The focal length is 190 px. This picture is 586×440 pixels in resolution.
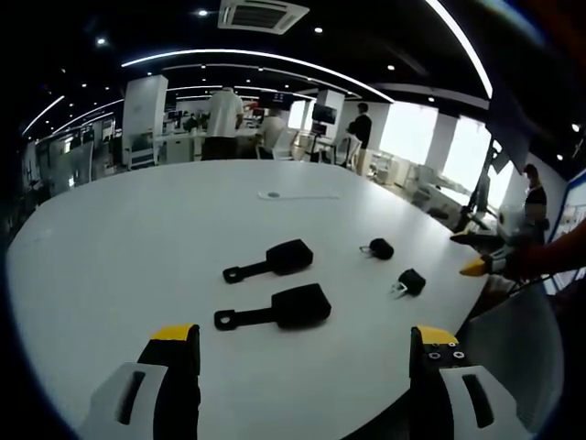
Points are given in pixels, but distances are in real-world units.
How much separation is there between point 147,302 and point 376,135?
19.921 ft

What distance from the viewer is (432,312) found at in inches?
11.52

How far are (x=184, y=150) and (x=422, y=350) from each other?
132.39 inches

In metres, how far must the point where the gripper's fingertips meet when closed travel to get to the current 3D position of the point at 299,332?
0.144

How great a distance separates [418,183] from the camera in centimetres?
221.2

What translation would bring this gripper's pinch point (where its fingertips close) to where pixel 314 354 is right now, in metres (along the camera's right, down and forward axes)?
(0.012, 0.093, 0.098)

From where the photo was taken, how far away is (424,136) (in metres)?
3.735

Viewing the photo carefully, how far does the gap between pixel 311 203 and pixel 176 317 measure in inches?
19.67

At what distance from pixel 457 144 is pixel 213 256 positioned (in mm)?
5124

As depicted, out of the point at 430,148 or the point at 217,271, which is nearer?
the point at 217,271

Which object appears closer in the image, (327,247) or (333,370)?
(333,370)

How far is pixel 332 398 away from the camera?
16.3 cm

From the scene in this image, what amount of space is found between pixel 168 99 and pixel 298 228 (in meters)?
6.710

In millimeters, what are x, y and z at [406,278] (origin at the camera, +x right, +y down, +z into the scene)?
(204, 85, 337)

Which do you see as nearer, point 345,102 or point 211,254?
point 211,254

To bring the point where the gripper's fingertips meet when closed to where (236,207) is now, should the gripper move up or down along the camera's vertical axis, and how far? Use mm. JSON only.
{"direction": "up", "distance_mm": 134}

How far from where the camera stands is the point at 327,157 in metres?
3.010

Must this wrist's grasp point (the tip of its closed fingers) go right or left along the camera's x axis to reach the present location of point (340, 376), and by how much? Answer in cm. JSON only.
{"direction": "right", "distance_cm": 4.3}

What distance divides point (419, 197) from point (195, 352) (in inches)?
107.77

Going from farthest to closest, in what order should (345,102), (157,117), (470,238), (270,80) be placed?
(345,102)
(270,80)
(157,117)
(470,238)

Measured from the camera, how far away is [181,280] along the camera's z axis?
26.8cm

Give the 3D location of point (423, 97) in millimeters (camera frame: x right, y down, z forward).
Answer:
(3128, -3551, 3347)

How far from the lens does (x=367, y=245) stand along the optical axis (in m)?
0.461

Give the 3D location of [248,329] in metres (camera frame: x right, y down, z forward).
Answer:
(-0.071, 0.124, 0.228)

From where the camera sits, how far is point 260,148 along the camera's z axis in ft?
8.658

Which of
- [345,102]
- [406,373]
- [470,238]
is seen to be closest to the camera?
[406,373]

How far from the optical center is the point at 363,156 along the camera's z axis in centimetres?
344.0
